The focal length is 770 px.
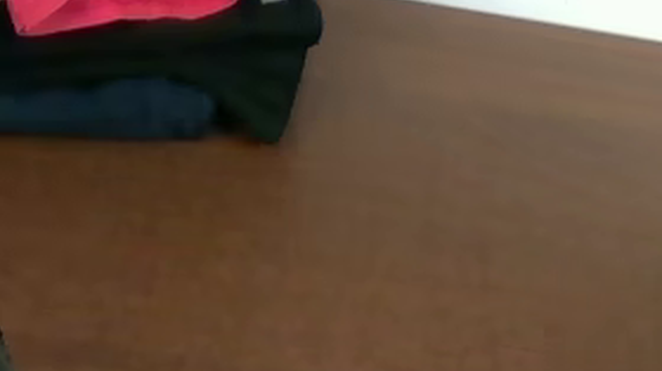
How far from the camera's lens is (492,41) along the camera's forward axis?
56.9 cm

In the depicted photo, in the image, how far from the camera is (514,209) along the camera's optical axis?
410 millimetres

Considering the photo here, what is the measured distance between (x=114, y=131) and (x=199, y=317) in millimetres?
129

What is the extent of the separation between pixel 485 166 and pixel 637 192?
0.089 m

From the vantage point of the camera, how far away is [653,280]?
0.376 metres

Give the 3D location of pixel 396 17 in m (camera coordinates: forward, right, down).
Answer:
(0.580, 0.050, -0.129)

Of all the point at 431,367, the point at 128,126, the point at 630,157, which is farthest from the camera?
the point at 630,157

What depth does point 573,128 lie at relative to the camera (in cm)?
48.1

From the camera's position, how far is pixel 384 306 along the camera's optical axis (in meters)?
0.345

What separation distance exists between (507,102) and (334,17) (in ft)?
0.498

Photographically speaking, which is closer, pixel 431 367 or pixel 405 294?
pixel 431 367

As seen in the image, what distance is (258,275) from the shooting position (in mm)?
351

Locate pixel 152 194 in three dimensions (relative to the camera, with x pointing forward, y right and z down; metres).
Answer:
(0.388, -0.086, 0.004)

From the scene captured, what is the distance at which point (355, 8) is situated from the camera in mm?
588

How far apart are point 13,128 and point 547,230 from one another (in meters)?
0.279

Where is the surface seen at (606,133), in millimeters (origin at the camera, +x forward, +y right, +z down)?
(480, 177, -33)

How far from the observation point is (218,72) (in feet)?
1.349

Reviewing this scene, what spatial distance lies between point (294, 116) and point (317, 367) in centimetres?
18.1

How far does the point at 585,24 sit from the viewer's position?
1.983 ft

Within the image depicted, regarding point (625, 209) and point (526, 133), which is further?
point (526, 133)

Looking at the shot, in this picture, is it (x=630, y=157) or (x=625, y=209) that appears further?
(x=630, y=157)

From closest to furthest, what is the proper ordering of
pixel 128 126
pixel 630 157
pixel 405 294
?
pixel 405 294 < pixel 128 126 < pixel 630 157

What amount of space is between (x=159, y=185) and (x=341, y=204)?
0.091 meters
